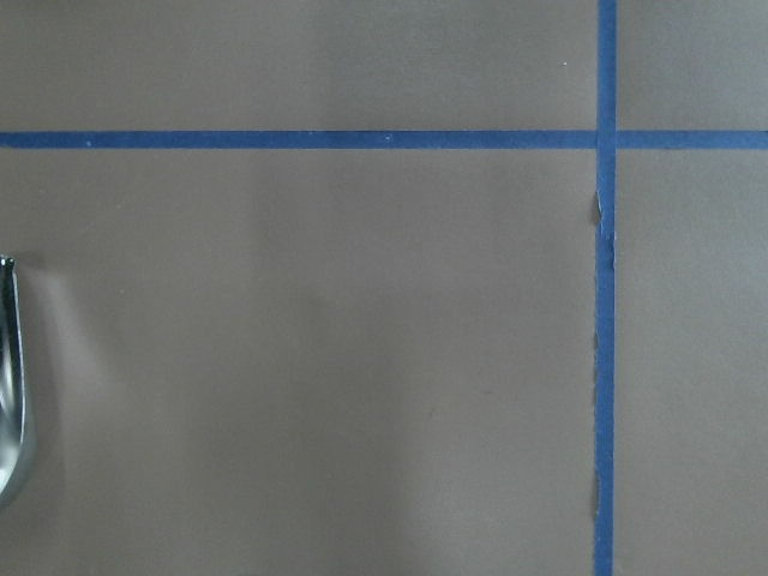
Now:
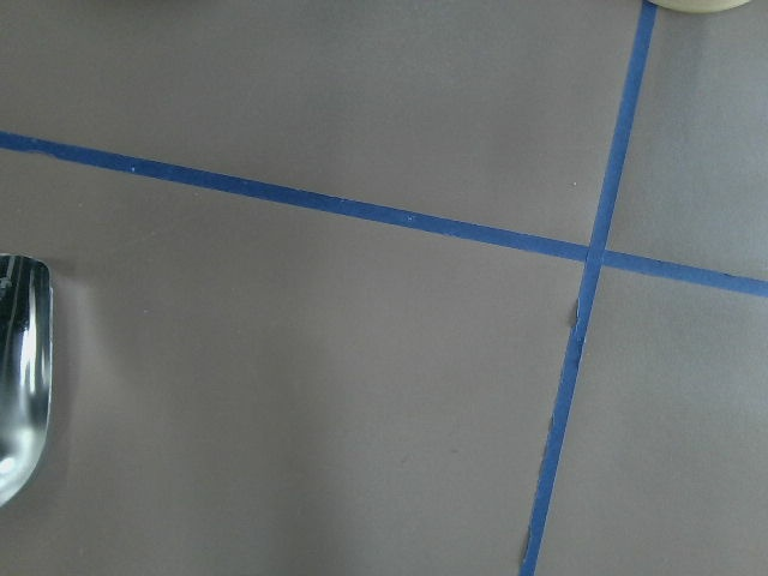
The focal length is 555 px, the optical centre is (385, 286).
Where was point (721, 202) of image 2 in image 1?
[741, 51]
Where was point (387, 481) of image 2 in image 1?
[416, 440]
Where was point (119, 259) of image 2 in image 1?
[88, 241]
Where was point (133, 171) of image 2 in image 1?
[89, 145]
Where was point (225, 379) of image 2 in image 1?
[217, 352]
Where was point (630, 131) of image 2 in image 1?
out of view
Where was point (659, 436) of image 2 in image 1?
[730, 335]
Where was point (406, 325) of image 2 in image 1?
[405, 257]
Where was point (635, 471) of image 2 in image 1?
[710, 382]
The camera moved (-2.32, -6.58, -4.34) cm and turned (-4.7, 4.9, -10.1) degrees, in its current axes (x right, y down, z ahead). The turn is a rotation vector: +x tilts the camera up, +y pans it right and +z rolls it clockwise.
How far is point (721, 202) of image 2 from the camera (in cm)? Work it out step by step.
In image 1: (741, 51)
Lens distortion: small
Without the rotation = (741, 51) rotated by (4.7, -4.9, 10.1) degrees = (726, 72)
Disparity in y = 72 - 202 = -130 px
Pixels from centre = 72 - 286 = -214 px
Depth = (focal length × move down - pixels from centre × move ahead) / disparity = (555 × (-6.58) - (-214) × (-4.34)) / (-130) = (-3651.9 - 928.76) / (-130) = -4580.66 / (-130) = 35.2 cm
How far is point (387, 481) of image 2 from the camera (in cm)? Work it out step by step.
In image 1: (416, 440)
Lens distortion: small
Without the rotation = (416, 440) rotated by (4.7, -4.9, 10.1) degrees = (346, 391)
Disparity in y = 391 - 481 = -90 px
Pixels from centre = 391 - 286 = 105 px
Depth = (focal length × move down - pixels from centre × move ahead) / disparity = (555 × (-6.58) - 105 × (-4.34)) / (-90) = (-3651.9 - (-455.7)) / (-90) = -3196.2 / (-90) = 35.5 cm
